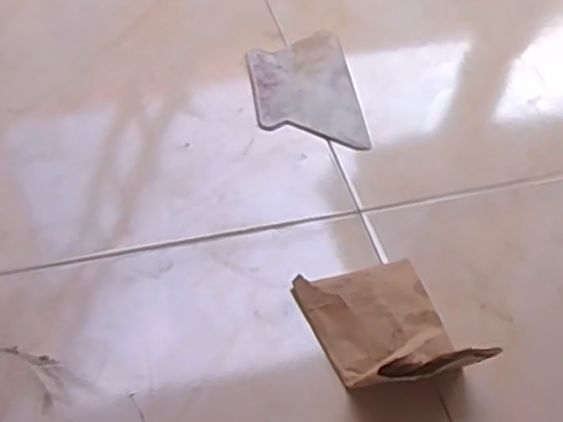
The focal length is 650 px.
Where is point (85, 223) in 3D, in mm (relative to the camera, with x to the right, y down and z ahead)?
(-206, 14, 675)

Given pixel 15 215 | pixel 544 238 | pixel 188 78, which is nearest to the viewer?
pixel 15 215

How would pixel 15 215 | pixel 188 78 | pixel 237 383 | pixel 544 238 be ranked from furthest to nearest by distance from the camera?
pixel 188 78, pixel 544 238, pixel 15 215, pixel 237 383

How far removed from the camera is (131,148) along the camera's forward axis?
738mm

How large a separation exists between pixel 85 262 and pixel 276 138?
267 mm

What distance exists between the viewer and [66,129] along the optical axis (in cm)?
74.4

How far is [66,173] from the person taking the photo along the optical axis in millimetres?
705

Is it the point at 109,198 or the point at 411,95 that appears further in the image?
the point at 411,95

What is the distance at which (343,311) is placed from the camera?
0.63 meters

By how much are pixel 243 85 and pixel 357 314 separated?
347 mm

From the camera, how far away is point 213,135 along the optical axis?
0.77 meters

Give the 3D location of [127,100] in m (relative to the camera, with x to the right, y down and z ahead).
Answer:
(-0.186, -0.134, 0.784)

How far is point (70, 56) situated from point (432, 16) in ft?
1.63

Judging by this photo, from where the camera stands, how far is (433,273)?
2.260 ft

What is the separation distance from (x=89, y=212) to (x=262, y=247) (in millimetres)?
187

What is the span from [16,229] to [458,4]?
0.68 meters

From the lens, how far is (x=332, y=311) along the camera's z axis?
0.63 meters

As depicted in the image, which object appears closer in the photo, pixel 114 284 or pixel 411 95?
pixel 114 284

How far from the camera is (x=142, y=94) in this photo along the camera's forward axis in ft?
2.60

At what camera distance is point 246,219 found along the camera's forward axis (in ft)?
2.32

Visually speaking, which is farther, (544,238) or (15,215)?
(544,238)

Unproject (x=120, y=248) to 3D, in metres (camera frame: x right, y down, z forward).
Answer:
(-0.166, 0.039, 0.667)

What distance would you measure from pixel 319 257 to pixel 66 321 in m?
0.26
